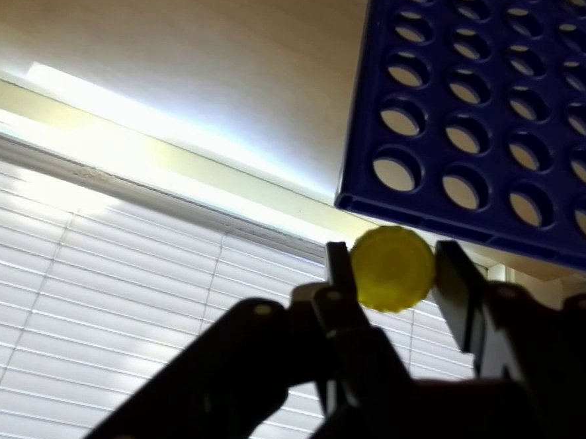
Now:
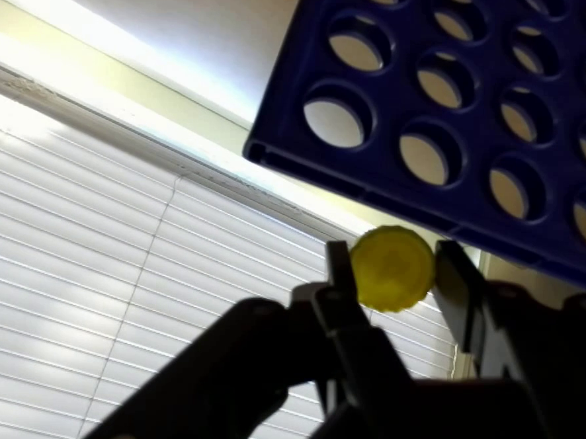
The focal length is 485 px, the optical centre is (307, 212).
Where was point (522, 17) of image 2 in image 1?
[514, 80]
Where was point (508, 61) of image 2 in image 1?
[509, 113]
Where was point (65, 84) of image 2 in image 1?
[118, 166]
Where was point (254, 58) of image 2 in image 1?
[283, 125]
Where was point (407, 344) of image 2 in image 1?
[451, 367]
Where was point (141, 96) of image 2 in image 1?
[183, 168]
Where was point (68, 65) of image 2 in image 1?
[119, 149]
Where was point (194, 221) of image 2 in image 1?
[242, 272]
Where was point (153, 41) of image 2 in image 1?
[194, 121]
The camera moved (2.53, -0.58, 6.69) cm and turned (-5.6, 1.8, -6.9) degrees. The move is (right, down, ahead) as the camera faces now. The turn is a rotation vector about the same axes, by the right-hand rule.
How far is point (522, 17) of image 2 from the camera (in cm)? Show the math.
Same point in image 1: (514, 80)
Lens distortion: small
Corrected for the turn = (514, 80) rotated by (5.6, -1.8, 6.9) degrees = (519, 56)
Parallax in y = 56 - 17 = 39 px
Pixels from centre = 56 - 212 = -156 px
Depth = (focal length * move down - pixels from centre * move ahead) / parallax = (485 * (-0.58) - (-156) * 6.69) / 39 = (-281.3 - (-1043.64)) / 39 = 762.34 / 39 = 19.5 cm
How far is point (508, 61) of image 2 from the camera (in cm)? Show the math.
Same point in image 1: (509, 113)
Lens distortion: small
Corrected for the turn = (509, 113) rotated by (5.6, -1.8, 6.9) degrees = (509, 89)
Parallax in y = 89 - 61 = 28 px
Pixels from centre = 89 - 212 = -123 px
Depth = (focal length * move down - pixels from centre * move ahead) / parallax = (485 * (-0.58) - (-123) * 6.69) / 28 = (-281.3 - (-822.87)) / 28 = 541.57 / 28 = 19.3 cm
